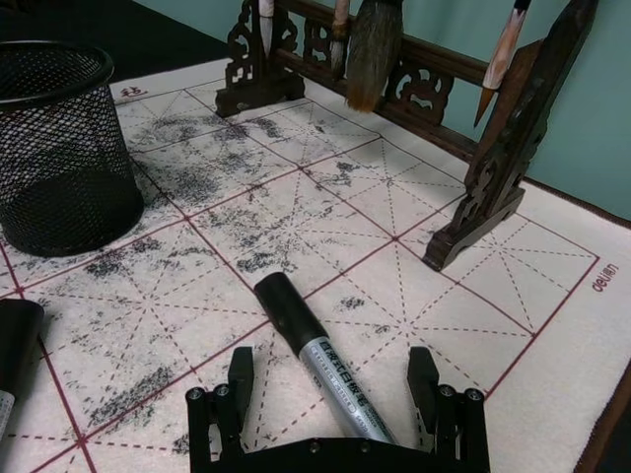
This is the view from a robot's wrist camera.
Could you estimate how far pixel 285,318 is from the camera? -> 19.3 cm
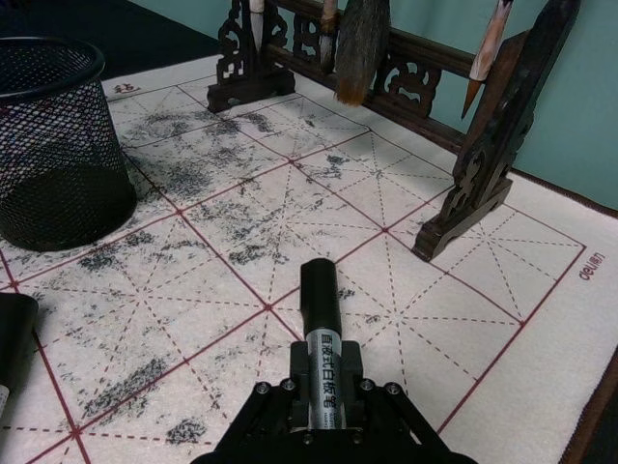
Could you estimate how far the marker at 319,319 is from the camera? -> 16.9 cm
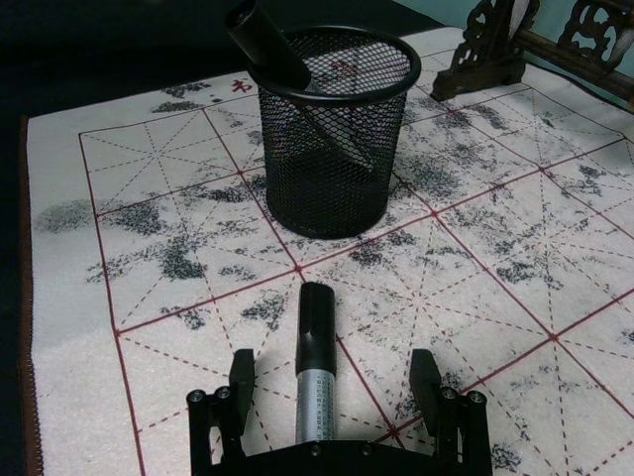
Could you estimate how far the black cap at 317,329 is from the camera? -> 18.3 cm
